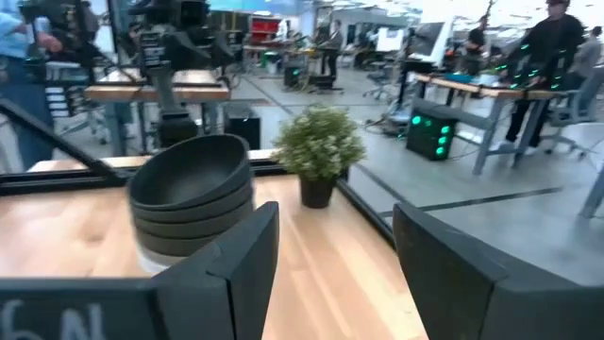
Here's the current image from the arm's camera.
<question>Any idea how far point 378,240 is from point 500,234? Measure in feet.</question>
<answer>Around 7.3 ft, point to point.</answer>
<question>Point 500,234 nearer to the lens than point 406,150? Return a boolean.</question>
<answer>true</answer>
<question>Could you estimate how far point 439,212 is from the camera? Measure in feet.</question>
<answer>Depth: 8.4 ft.</answer>
